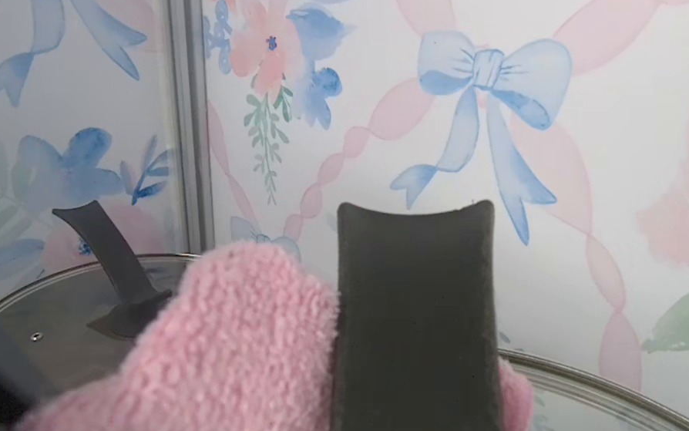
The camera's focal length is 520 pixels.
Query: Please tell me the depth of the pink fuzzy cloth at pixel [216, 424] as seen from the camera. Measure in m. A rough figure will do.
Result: ~0.09 m
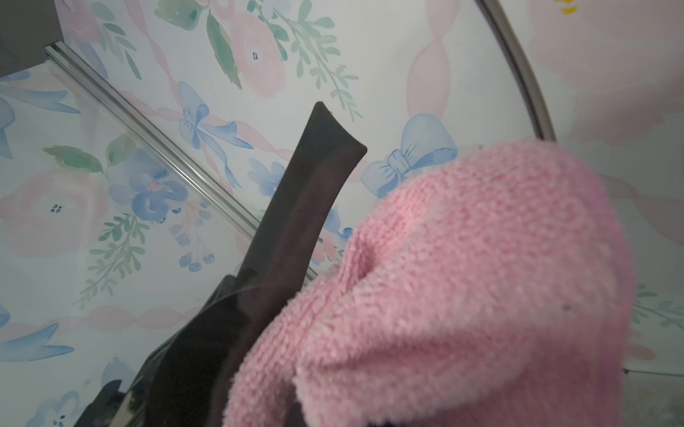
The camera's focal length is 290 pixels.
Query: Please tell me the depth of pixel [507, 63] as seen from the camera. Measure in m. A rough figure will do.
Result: ~0.23 m
